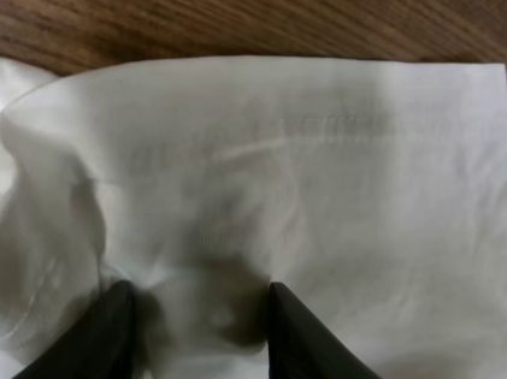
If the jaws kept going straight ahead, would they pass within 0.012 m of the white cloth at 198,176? no
